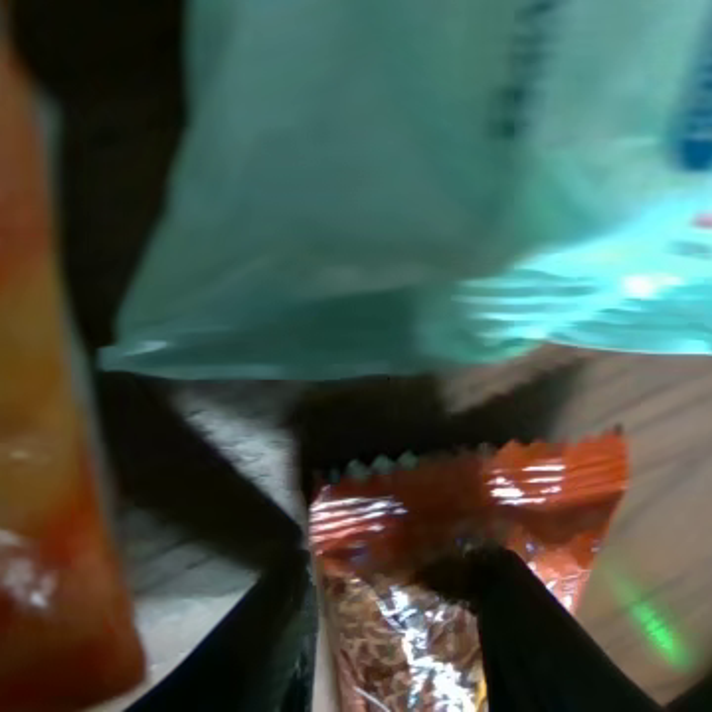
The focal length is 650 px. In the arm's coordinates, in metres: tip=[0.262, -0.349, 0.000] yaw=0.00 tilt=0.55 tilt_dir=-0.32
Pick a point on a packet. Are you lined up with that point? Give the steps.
Packet: pixel (527, 497)
Spot straight below the gripper: (386, 584)
Error right in the image ≈ 0.020 m
Error up in the image ≈ 0.012 m
Image right, in the arm's axes = (cos(yaw), sin(yaw)) = (cos(0.00), sin(0.00)) = (1.000, 0.000)
Image up, in the arm's axes = (-sin(yaw), cos(yaw)) = (0.000, 1.000)
Move = error right × image right + error up × image up = 0.020 × (1.000, 0.000) + 0.012 × (0.000, 1.000) = (0.020, 0.012) m
Target = tip + move = (0.262, -0.349) + (0.020, 0.012) = (0.282, -0.337) m
Distance to move = √(0.020² + 0.012²) = 0.023 m
Lined up (within 0.02 m)? 0.023 ≥ 0.02, so no
